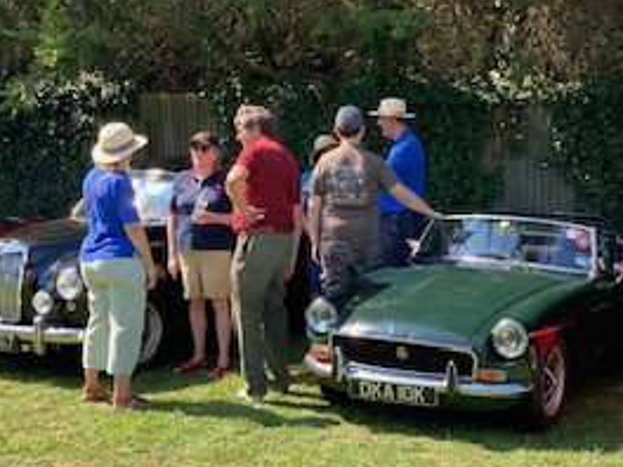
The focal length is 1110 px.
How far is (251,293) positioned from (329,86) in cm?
557

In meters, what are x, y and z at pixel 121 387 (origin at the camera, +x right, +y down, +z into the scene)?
(-1.27, 1.04, 7.56)

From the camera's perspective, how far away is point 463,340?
6.73 metres

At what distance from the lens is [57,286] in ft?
27.5

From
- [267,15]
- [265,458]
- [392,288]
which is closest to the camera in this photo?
[265,458]

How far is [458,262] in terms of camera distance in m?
8.25

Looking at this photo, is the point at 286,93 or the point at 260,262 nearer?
the point at 260,262

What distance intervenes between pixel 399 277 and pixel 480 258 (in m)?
0.72

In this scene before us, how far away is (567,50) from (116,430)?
21.4ft

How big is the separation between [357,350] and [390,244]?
6.29 feet

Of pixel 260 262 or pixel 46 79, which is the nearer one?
pixel 260 262

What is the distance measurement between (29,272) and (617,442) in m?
4.52

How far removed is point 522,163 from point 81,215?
4727mm

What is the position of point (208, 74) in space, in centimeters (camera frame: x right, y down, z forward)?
(-124, -195, 1376)

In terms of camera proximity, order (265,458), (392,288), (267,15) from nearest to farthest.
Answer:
(265,458)
(392,288)
(267,15)

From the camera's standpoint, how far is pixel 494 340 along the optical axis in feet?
22.1

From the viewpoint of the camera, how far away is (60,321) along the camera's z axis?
8.34m

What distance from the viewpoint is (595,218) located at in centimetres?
873

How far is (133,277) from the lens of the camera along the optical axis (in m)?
7.53

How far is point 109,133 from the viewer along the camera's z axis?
25.0 feet

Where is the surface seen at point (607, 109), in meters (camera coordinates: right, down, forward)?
(2.98, -1.25, 11.00)

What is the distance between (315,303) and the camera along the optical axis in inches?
300

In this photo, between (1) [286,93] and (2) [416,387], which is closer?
(2) [416,387]
